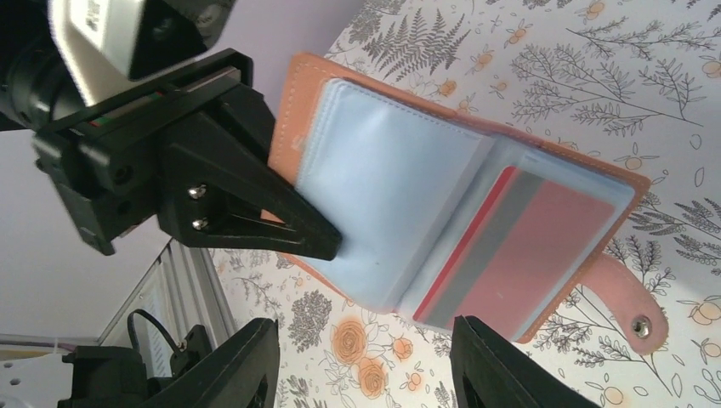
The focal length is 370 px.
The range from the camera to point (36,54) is 158 mm.
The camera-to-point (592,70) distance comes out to 286 mm.
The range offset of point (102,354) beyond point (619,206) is 216 mm.
